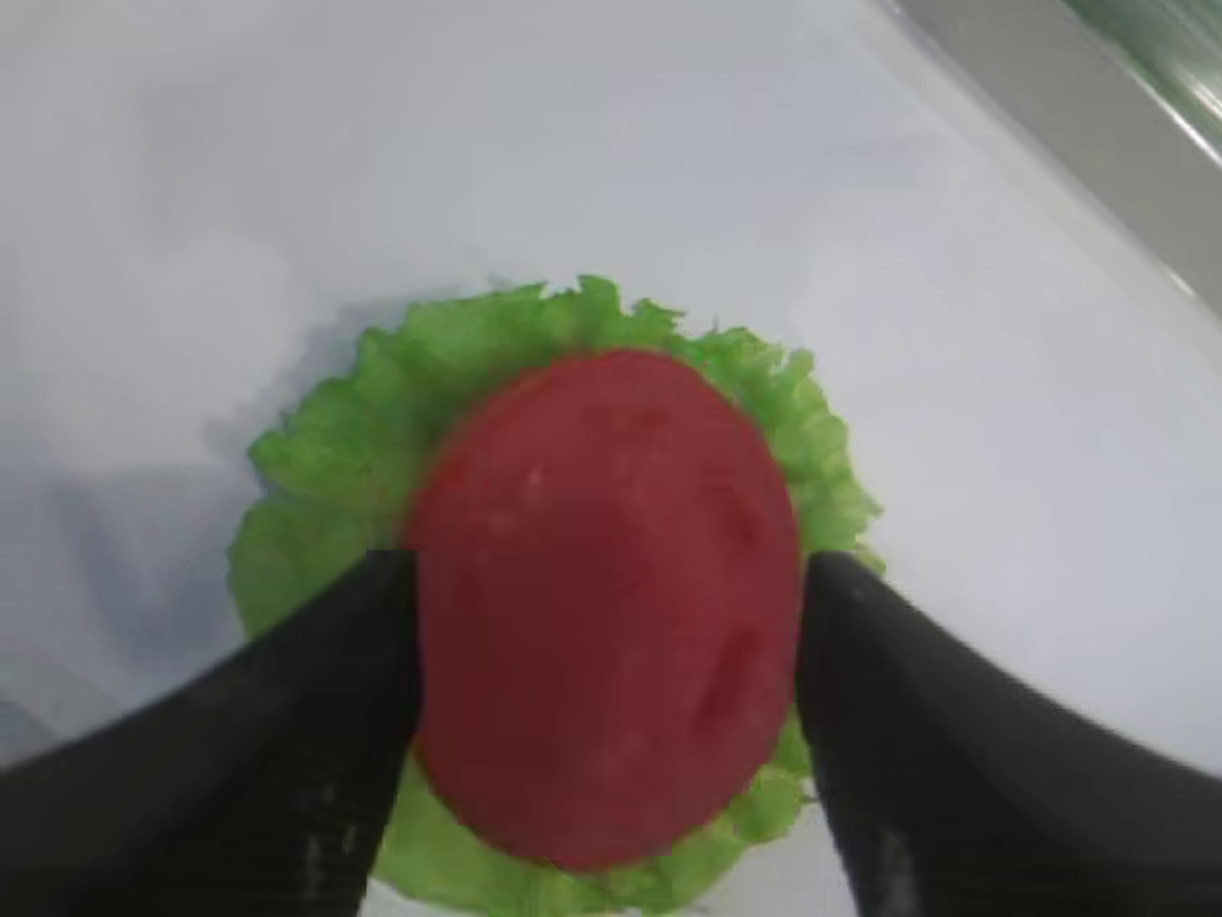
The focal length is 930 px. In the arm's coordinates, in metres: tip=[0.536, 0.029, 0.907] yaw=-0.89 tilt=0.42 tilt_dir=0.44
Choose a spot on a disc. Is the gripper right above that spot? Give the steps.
Disc: at (600, 610)
Where the gripper would land: (611, 618)
Gap right in the picture ~ -0.002 m
Gap up in the picture ~ 0.001 m
Picture right, in the arm's axes = (cos(yaw), sin(yaw)) = (cos(-0.89), sin(-0.89)) = (0.629, -0.777)
Picture up, in the arm's axes = (-sin(yaw), cos(yaw)) = (0.777, 0.629)
Move = gap right * picture right + gap up * picture up = -0.002 * (0.629, -0.777) + 0.001 * (0.777, 0.629) = (0.000, 0.002) m
Goal = tip + move = (0.536, 0.029) + (0.000, 0.002) = (0.536, 0.031) m
Length of the move = sqrt(0.000**2 + 0.002**2) = 0.002 m
Lined up (within 0.02 m)? 0.002 < 0.02, so yes
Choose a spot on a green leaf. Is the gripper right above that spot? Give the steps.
Green leaf: at (316, 497)
Where the gripper would land: (611, 618)
Gap right in the picture ~ -0.047 m
Gap up in the picture ~ 0.014 m
Picture right, in the arm's axes = (cos(yaw), sin(yaw)) = (cos(-0.89), sin(-0.89)) = (0.629, -0.777)
Picture up, in the arm's axes = (-sin(yaw), cos(yaw)) = (0.777, 0.629)
Move = gap right * picture right + gap up * picture up = -0.047 * (0.629, -0.777) + 0.014 * (0.777, 0.629) = (-0.019, 0.045) m
Goal = tip + move = (0.536, 0.029) + (-0.019, 0.045) = (0.517, 0.074) m
Length of the move = sqrt((-0.019)**2 + 0.045**2) = 0.049 m
Lined up (within 0.02 m)? 0.049 >= 0.02, so no
